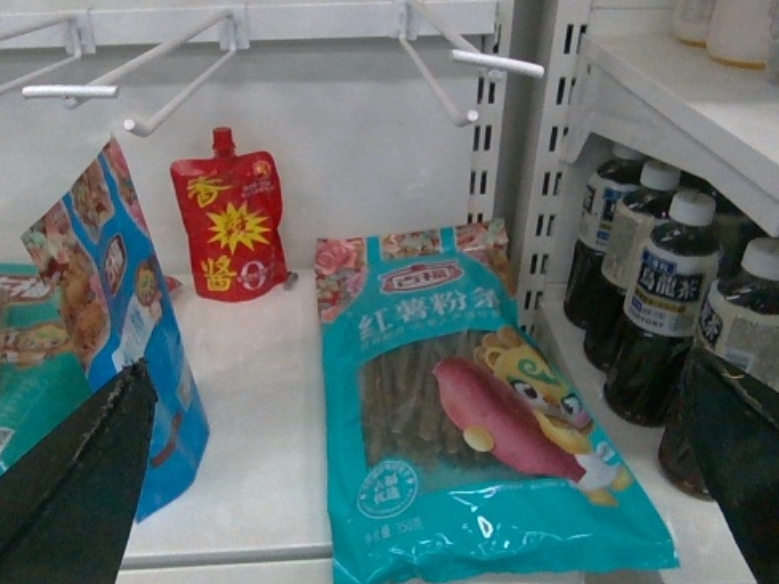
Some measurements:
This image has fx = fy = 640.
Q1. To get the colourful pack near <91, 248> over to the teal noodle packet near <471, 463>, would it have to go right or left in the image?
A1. Right

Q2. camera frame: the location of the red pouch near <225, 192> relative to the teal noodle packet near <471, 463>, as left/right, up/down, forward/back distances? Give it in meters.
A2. Left 0.20m / up 0.19m / forward 0.19m

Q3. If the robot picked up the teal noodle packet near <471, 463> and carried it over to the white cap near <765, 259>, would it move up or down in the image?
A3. Up

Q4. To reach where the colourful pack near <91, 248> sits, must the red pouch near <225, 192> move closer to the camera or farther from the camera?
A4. Closer

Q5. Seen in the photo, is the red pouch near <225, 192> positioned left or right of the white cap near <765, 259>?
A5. Left

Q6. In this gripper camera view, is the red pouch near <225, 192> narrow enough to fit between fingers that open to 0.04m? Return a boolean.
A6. False

